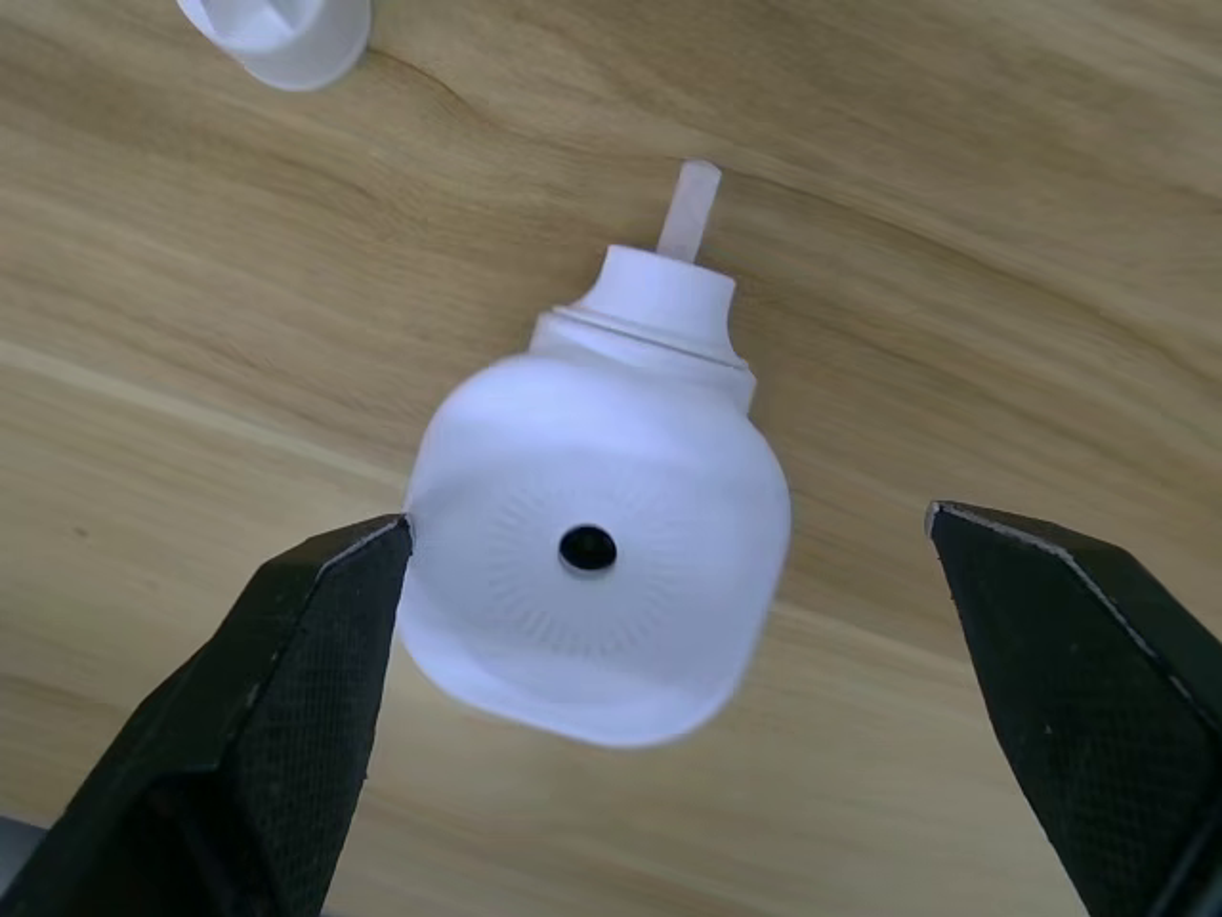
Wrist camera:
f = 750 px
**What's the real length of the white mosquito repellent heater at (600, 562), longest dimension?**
about 93 mm

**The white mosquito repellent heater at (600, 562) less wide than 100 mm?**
yes

